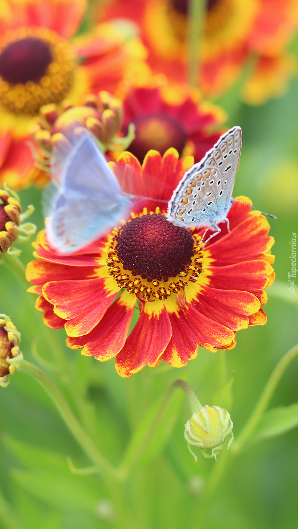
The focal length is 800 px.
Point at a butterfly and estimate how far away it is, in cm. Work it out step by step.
Pixel: (81, 193)
Endpoints: (80, 248), (82, 127)
Size in pixels = sqrt((82 - 80)^2 + (248 - 127)^2) = 121 px
Actual size ≈ 2.5 cm
Distance = focal length * actual size / size in pixels = 800 * 2.5 / 121 = 16.5 cm
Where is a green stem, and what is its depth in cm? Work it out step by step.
Pixel: (68, 417)
Endpoints: (24, 360), (114, 476)
Size in pixels = sqrt((114 - 24)^2 + (476 - 360)^2) = 147 px
Actual size ≈ 3.0 cm
Distance = focal length * actual size / size in pixels = 800 * 3.0 / 147 = 16.3 cm
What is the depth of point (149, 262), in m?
0.16
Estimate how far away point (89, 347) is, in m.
0.15
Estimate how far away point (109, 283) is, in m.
0.17
